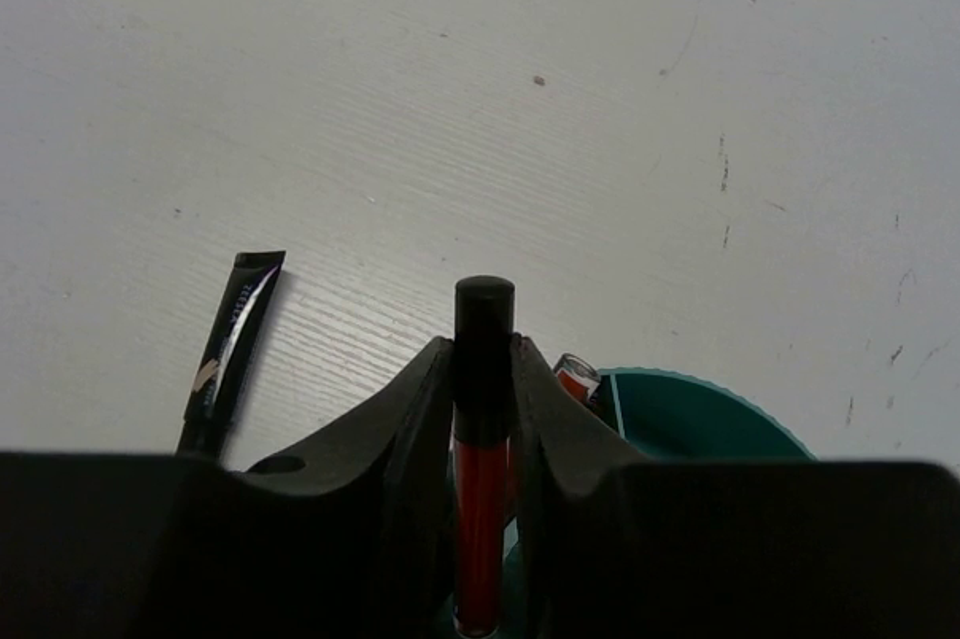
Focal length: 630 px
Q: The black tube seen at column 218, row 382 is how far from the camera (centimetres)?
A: It's 23.6 cm away.
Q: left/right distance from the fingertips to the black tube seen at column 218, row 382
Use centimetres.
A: Something like 10.4 cm left.
